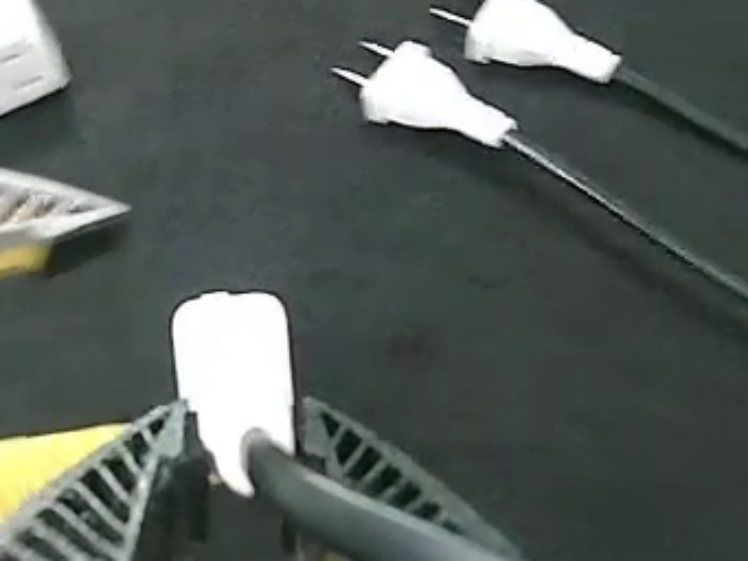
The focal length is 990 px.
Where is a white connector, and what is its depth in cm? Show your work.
Position in the image: (233, 353)
Edges: (226, 293), (246, 495)
Apparent size = √((246 - 226)² + (495 - 293)²) = 203 px
True size ≈ 2.6 cm
Depth = focal length · true size / apparent size = 990 · 2.6 / 203 = 12.7 cm
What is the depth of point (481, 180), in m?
0.263
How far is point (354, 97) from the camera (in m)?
0.278
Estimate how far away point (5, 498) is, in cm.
14.0
